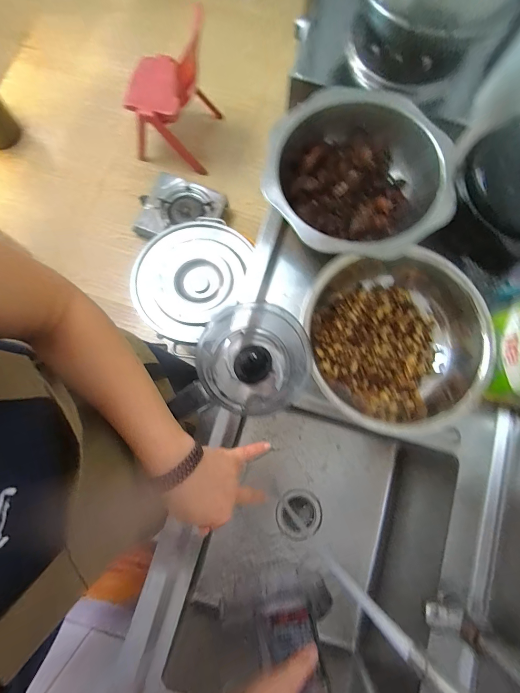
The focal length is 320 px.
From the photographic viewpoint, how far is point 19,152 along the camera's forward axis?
1692 millimetres

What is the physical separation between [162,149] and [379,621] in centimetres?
188.5

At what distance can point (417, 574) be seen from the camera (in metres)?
0.60

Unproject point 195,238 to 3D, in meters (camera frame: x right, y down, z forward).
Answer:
(-0.218, -0.363, 1.066)

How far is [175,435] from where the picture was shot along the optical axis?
327 millimetres

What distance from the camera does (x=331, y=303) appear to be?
612mm

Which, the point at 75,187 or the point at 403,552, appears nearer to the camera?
the point at 403,552

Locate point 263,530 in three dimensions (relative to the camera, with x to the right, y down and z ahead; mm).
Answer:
(8, 453, 780)

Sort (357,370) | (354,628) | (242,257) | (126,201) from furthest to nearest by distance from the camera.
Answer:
(126,201), (242,257), (354,628), (357,370)

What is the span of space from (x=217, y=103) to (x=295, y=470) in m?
1.84

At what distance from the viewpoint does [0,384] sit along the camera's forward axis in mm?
185

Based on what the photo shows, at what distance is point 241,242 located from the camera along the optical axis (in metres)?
1.05

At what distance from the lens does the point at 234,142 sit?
5.597 ft

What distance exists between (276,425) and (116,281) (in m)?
1.09

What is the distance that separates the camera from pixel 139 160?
1608mm

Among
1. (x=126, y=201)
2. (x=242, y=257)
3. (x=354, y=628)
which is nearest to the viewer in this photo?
(x=354, y=628)

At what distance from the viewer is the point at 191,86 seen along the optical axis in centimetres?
127.7

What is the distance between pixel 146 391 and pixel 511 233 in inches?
25.52

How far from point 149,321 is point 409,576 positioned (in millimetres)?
953

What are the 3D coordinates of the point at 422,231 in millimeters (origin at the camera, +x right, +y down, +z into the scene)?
(283, -200, 554)

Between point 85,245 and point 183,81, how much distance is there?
0.84 metres

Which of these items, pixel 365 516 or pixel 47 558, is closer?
pixel 47 558

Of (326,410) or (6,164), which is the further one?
(6,164)
